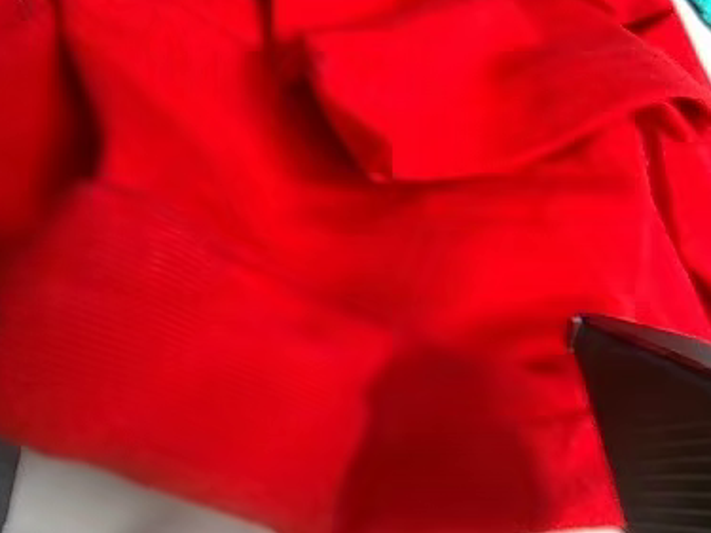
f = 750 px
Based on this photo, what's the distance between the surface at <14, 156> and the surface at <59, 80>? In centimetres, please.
Somewhere around 1.6 centimetres.
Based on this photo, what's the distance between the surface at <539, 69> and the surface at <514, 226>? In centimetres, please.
Somewhere around 5.4 centimetres.
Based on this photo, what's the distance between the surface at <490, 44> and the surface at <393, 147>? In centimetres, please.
Somewhere around 6.1 centimetres.
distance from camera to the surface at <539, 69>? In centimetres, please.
About 17.9 centimetres.
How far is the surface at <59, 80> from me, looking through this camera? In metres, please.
It's roughly 0.099 metres from the lens.
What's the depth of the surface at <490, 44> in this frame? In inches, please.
The camera is 6.9 inches from the surface at <490, 44>.
